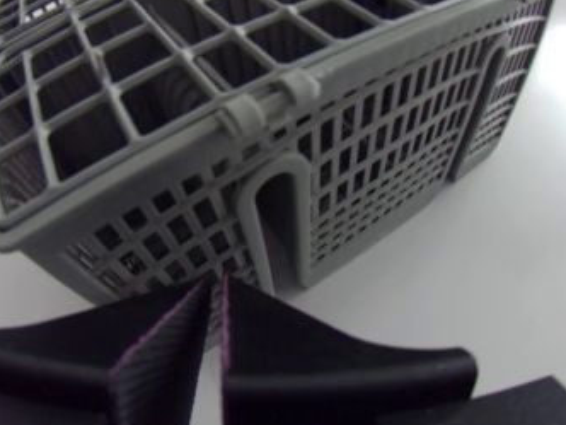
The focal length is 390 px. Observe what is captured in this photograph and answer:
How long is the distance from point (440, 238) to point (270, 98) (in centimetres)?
14.0

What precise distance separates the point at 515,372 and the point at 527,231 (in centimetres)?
7.5

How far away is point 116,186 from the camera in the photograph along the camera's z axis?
0.216ft

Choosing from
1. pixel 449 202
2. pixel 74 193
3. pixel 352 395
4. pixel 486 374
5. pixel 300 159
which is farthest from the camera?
pixel 449 202

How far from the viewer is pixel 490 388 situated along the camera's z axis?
0.462ft

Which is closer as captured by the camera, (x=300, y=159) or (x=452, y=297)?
(x=300, y=159)

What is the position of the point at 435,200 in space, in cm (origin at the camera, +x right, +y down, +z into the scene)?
(8.1, -0.5, 19.3)

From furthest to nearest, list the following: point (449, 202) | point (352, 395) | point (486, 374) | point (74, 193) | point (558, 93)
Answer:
point (558, 93), point (449, 202), point (486, 374), point (74, 193), point (352, 395)

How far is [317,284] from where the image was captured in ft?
0.569

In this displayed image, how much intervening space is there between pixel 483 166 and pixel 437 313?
0.093 metres

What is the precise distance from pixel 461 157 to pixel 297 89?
13.5 centimetres

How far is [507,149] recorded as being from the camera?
0.207m

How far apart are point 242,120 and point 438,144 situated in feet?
0.369

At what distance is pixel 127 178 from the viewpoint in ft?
0.216

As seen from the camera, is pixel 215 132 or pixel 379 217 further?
pixel 379 217

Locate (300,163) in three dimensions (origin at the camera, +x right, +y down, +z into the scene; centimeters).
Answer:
(0.5, -1.3, 10.4)

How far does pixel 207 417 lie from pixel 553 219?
0.203 meters

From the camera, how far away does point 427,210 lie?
190 mm

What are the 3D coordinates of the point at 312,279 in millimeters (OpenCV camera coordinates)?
(13, 29, 167)

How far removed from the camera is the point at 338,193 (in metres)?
0.131

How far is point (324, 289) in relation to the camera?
173 millimetres

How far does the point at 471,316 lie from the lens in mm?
159

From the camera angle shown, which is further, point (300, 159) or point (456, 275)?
point (456, 275)
